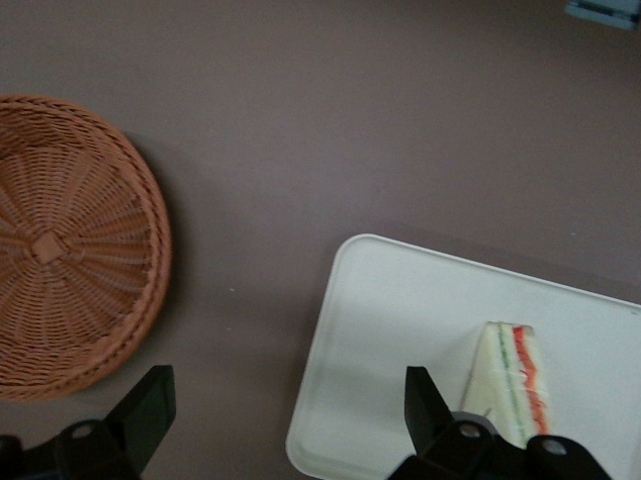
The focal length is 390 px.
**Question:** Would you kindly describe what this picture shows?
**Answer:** A robot's dark gripper fingers are seen over a grey-brown surface with a round woven basket on the left and a pale tray holding a triangular sandwich on the right.

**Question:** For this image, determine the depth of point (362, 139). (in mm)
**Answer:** 416 mm

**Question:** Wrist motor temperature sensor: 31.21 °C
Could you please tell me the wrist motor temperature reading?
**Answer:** The wrist motor temperature reading is 31.21 °C.

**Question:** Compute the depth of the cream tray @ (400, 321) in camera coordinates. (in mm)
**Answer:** 415 mm

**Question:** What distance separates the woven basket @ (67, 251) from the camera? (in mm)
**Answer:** 409 mm

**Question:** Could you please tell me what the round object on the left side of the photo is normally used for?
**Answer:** Holding or serving items such as food

